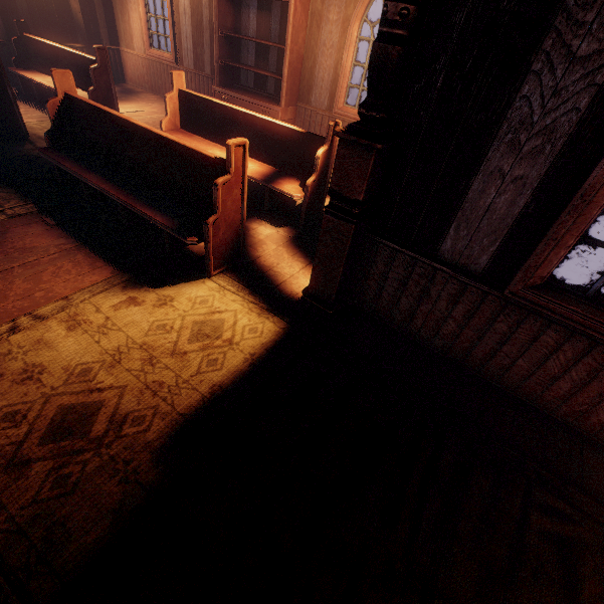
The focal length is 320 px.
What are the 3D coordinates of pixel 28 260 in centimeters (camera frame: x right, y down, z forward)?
(-276, -41, 322)

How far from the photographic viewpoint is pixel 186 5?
7.45m

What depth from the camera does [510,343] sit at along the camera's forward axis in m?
2.66

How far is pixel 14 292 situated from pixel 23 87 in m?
7.56

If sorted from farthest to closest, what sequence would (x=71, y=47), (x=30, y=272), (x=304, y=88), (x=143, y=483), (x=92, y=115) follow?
(x=71, y=47)
(x=304, y=88)
(x=92, y=115)
(x=30, y=272)
(x=143, y=483)

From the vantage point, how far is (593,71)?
1763 millimetres

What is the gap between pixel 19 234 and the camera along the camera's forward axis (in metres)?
3.51

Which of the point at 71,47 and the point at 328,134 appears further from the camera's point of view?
the point at 71,47

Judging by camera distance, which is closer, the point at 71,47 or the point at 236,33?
the point at 236,33

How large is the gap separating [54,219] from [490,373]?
4.98m

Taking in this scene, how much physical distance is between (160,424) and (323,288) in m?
1.74

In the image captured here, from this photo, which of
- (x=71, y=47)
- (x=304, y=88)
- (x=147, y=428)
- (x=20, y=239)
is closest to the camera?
(x=147, y=428)

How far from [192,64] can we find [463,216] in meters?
8.71

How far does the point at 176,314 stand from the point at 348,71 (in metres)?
5.81

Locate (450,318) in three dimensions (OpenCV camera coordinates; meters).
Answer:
(1.32, 0.15, 2.87)

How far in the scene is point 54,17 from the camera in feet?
26.0

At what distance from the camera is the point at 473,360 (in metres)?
2.93

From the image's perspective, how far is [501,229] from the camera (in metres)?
2.35

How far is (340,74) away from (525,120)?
529 centimetres

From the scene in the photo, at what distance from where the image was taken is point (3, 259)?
10.4ft

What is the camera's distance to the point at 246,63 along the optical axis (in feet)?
23.8

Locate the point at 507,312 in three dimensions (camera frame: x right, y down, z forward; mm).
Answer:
(1621, 82, 2563)

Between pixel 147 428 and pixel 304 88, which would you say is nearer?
pixel 147 428
